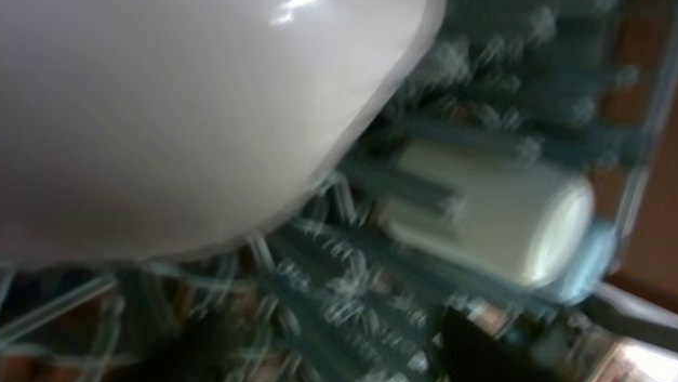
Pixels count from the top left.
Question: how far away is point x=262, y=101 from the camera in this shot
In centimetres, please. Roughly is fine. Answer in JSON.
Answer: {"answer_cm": 13}

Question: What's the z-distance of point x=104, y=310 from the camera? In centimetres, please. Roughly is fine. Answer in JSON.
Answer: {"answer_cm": 13}

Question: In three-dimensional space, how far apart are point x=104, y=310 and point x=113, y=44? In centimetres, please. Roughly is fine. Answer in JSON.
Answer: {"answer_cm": 9}

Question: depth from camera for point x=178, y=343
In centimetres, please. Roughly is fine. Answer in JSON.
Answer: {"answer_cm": 7}

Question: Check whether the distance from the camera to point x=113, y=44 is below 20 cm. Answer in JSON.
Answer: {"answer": true}

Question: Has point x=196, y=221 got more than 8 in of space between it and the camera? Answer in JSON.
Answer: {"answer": false}

